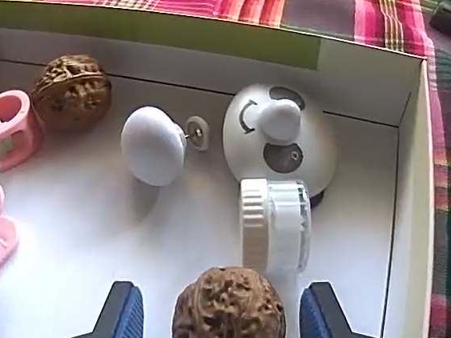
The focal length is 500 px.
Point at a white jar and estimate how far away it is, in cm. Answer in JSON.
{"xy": [271, 223], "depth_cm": 12.6}
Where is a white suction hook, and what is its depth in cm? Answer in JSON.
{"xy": [275, 135], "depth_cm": 15.0}
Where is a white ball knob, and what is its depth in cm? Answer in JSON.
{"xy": [152, 143], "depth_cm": 15.1}
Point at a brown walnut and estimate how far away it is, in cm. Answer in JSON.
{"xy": [227, 335], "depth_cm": 10.9}
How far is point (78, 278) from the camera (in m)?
0.144
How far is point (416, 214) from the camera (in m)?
0.127
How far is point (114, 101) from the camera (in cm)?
18.9
